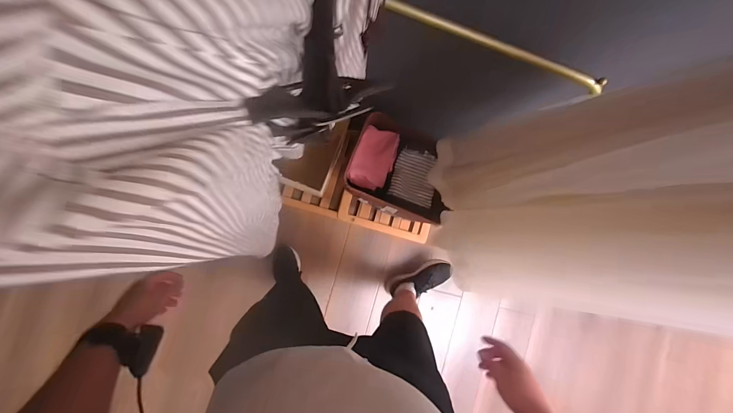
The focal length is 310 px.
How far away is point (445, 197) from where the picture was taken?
0.88 metres

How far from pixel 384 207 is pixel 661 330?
5.208 feet

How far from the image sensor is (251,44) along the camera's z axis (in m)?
0.16

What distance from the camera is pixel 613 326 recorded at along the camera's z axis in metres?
1.51

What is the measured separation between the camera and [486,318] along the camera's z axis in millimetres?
1561

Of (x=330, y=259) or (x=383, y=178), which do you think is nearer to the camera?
(x=383, y=178)

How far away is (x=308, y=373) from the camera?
13.80 inches

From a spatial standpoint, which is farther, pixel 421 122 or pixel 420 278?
pixel 420 278

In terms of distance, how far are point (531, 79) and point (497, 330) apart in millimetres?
1160

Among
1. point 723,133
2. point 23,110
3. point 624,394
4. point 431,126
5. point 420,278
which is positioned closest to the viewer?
point 23,110

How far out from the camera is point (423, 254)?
143.9cm

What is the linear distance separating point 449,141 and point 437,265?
0.64 m

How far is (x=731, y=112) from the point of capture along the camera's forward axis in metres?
0.27

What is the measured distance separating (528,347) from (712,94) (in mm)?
1542

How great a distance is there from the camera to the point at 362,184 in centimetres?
111.7

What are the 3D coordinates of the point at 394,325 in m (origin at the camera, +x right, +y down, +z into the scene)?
(0.079, 0.331, 0.870)

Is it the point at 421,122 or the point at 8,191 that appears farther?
the point at 421,122

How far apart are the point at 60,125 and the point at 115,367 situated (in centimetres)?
52.5

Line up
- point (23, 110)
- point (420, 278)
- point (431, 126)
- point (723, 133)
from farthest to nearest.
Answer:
point (420, 278) → point (431, 126) → point (723, 133) → point (23, 110)

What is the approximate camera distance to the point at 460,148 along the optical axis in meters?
0.76

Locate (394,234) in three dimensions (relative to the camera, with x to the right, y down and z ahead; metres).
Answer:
(0.107, 0.107, 1.203)

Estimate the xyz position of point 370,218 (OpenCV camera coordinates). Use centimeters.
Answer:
(1.7, 4.5, 120.5)

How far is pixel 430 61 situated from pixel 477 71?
0.15m
